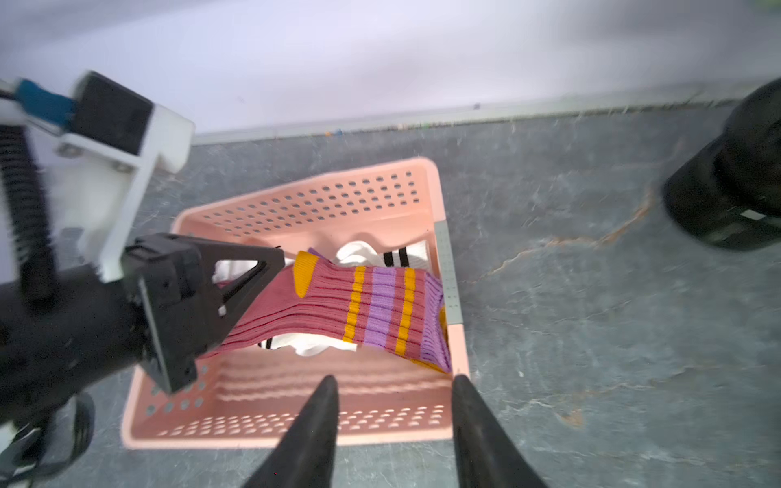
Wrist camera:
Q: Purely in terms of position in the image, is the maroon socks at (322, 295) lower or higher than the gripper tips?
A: Higher.
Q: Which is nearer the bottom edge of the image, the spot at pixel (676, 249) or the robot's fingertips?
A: The robot's fingertips.
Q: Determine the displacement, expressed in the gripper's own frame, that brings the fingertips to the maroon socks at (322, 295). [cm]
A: 7.4 centimetres to the left, 8.9 centimetres down, 16.5 centimetres forward.
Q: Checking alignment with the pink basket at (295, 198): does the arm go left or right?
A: Left.
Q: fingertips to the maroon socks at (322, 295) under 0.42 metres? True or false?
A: True.
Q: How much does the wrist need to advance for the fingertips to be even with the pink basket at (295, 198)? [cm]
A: 22.4 centimetres.
